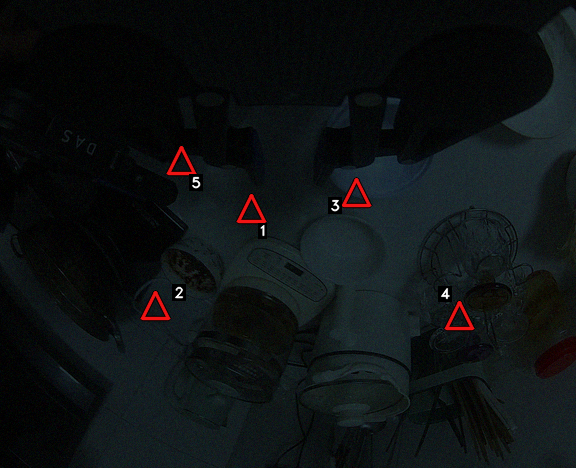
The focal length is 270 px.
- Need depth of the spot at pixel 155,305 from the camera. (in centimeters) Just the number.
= 73.0
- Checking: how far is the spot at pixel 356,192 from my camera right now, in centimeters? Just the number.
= 29.8
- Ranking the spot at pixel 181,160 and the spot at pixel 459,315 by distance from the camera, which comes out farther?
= spot at pixel 181,160
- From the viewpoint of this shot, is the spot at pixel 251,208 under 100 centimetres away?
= yes
